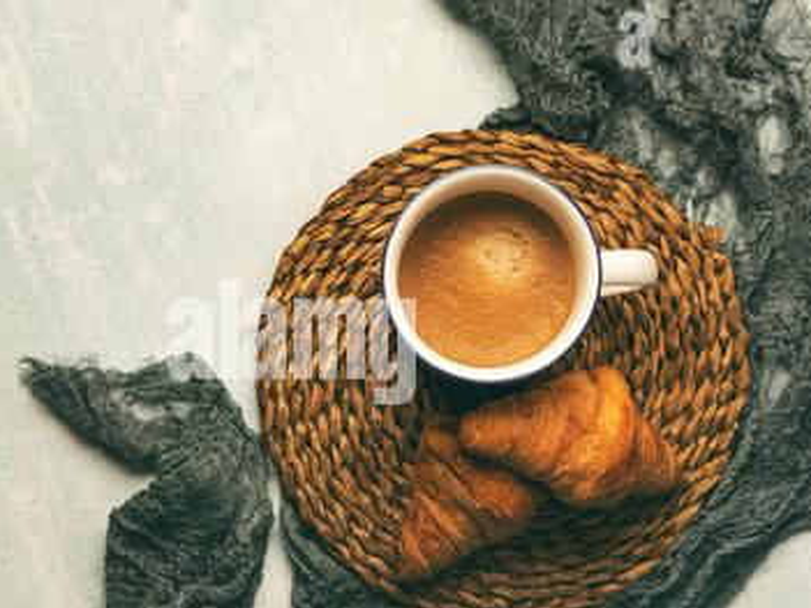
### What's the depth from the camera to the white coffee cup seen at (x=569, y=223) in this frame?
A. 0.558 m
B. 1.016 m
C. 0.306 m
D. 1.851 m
B

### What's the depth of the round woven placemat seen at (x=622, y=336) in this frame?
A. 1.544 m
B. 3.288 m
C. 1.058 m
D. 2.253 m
C

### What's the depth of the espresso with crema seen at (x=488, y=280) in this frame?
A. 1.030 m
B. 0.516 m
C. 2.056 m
A

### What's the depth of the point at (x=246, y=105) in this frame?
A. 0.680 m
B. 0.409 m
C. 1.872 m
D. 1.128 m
D

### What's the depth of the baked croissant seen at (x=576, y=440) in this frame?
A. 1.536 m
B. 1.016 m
B

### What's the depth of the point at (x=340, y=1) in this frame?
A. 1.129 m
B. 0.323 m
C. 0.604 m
A

